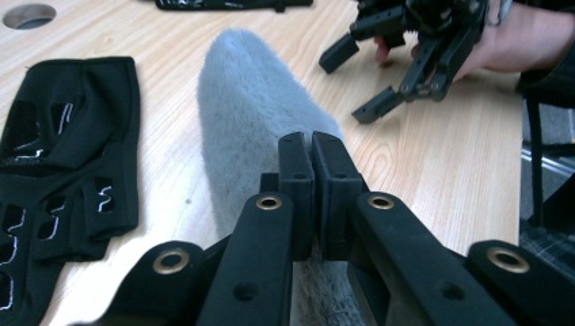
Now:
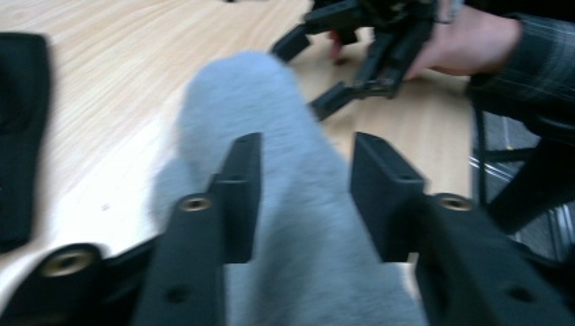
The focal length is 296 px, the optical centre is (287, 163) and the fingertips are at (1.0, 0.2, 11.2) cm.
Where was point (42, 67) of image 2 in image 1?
[133, 84]
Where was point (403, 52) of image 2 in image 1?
[450, 57]
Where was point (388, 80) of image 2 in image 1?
[435, 85]
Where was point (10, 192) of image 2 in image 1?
[121, 188]
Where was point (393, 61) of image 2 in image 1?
[441, 66]
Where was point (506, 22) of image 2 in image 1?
[561, 18]
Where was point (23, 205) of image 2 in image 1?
[131, 199]
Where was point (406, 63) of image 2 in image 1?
[453, 68]
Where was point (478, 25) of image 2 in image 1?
[529, 24]
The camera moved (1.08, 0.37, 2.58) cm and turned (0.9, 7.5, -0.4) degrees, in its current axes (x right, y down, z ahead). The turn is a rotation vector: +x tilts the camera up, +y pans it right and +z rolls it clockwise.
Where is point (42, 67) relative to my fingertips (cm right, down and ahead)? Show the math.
Match in image 1: (133, 84)
Lens distortion: small
Without the rotation = (133, 84) rotated by (-0.9, -7.5, 0.4) degrees = (81, 81)
Shift in x = 81 − 42 = 39 px
Pixels from centre = 81 − 287 = -206 px
Depth = (focal length × move right − pixels from centre × move ahead) / shift = (296 × 1.08 − (-206) × 2.58) / 39 = (319.68 − (-531.48)) / 39 = 851.16 / 39 = 21.8 cm
Right of the camera ≈ -18.3 cm
Down from the camera ≈ -7.2 cm
From the fingertips = (right, down, depth) − fingertips = (-18.3, -7.2, 21.8) − (1.0, 0.2, 11.2) = (-19.3, -7.4, 10.6) cm
Between the fingers? no
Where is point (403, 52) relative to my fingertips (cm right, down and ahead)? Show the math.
Match in image 1: (450, 57)
Lens distortion: small
Without the rotation = (450, 57) rotated by (-0.9, -7.5, 0.4) degrees = (403, 69)
Shift in y = 69 − 52 = 17 px
Pixels from centre = 69 − 163 = -94 px
Depth = (focal length × move down − pixels from centre × move ahead) / shift = (296 × 0.37 − (-94) × 2.58) / 17 = (109.52 − (-242.52)) / 17 = 352.04 / 17 = 20.7 cm
Right of the camera = (x − centre x) × depth / focal length = (403 − 287) × 20.7 / 296 = 8.1 cm
Down from the camera = (y − centre y) × depth / focal length = (52 − 163) × 20.7 / 296 = -7.8 cm
From the fingertips = (right, down, depth) − fingertips = (8.1, -7.8, 20.7) − (1.0, 0.2, 11.2) = (7.1, -8.0, 9.5) cm
Between the fingers? no
